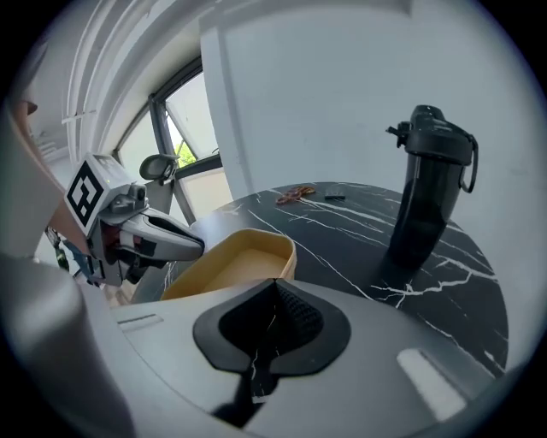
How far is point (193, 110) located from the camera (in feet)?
2.827

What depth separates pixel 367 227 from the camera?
0.798 ft

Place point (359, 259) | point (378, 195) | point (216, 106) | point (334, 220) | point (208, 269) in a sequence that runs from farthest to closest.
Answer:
point (216, 106) → point (378, 195) → point (334, 220) → point (359, 259) → point (208, 269)

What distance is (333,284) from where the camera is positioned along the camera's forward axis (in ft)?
0.518

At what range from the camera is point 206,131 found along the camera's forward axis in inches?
40.82

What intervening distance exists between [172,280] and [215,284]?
0.133m

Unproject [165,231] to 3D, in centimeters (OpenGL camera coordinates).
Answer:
(-13.6, -1.9, -13.1)

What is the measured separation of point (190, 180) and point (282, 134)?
108.2 cm

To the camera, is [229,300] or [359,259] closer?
[229,300]

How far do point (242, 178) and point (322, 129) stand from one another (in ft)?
1.408

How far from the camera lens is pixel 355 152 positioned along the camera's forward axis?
17.99 inches

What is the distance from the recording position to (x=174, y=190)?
3.727 feet

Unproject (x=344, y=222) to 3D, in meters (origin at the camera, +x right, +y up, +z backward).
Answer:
(0.160, -0.015, -0.274)

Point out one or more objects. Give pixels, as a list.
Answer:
- dark bottle (432, 184)

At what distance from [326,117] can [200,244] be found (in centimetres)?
59.4

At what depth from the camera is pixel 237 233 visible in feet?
0.624

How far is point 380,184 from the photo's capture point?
18.81 inches

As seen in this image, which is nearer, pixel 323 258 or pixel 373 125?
pixel 323 258
